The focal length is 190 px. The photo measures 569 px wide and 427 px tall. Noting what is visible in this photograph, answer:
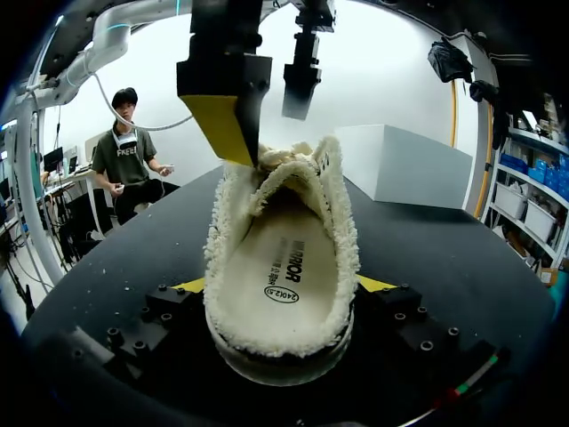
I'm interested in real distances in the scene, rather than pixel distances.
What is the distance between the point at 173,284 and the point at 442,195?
0.481 meters

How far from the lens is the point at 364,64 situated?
1.115m

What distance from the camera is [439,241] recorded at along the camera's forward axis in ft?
0.606

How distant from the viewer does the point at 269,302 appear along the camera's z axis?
0.079 metres

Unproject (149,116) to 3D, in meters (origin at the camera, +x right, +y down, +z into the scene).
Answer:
(-1.342, -0.942, 1.313)

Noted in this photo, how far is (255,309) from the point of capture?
0.073 m

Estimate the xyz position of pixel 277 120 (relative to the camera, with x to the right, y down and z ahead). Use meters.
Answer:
(-0.060, -0.733, 1.375)

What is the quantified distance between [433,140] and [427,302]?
1.049 feet

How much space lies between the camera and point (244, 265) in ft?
0.326

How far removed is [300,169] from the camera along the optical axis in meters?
0.123

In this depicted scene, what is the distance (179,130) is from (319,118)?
124.0 centimetres

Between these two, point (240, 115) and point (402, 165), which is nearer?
point (240, 115)

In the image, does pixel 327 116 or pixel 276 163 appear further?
pixel 327 116

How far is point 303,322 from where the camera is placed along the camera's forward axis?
0.222 feet

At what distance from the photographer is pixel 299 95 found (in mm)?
131

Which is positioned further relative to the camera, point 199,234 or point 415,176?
point 415,176

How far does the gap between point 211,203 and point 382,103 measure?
161.4cm

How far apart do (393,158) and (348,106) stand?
1290mm

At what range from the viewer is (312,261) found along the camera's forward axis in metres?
0.109

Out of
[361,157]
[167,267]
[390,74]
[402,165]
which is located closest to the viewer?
[167,267]

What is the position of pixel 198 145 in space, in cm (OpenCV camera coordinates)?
(-76.2, -58.6, 145.2)

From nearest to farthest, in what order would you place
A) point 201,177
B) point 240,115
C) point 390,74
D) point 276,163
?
point 240,115
point 276,163
point 201,177
point 390,74

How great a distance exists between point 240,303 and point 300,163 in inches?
3.66
